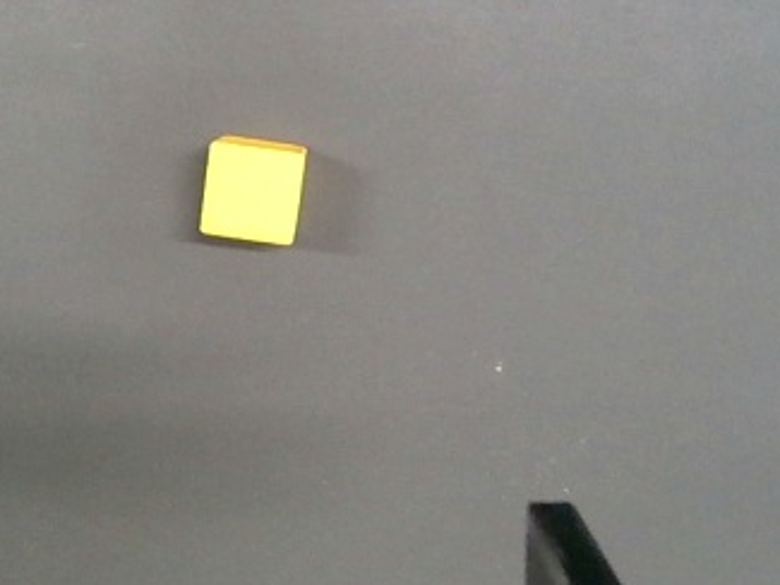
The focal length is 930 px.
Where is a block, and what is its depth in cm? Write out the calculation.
Pixel: (255, 178)
Endpoints: (246, 241), (259, 139)
Size in the image = √((259 − 246)² + (241 − 139)²) = 103 px
Actual size ≈ 5.5 cm
Depth = focal length × actual size / size in the image = 930 × 5.5 / 103 = 49.7 cm
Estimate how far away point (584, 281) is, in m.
0.55
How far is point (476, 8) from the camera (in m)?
0.53
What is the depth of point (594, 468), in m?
0.56
